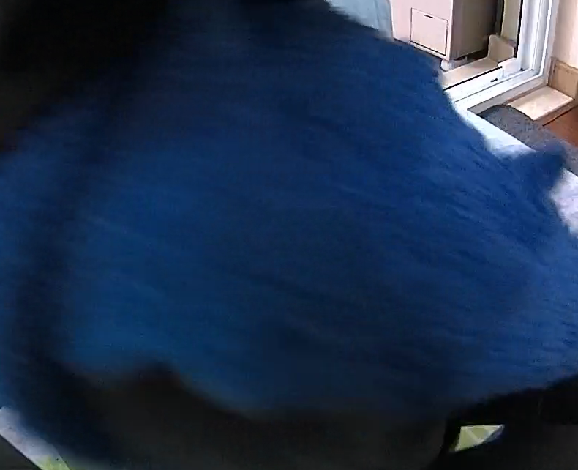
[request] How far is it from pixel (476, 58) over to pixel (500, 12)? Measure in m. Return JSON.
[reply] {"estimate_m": 0.17}
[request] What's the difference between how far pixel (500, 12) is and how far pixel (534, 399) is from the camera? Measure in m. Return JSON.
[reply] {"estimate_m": 1.26}
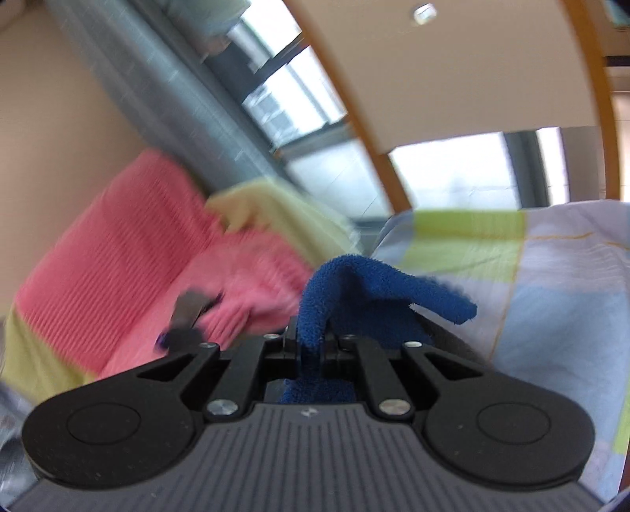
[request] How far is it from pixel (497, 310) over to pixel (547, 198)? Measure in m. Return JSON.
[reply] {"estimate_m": 0.53}
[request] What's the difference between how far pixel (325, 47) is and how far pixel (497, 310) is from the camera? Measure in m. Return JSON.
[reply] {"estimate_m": 0.08}
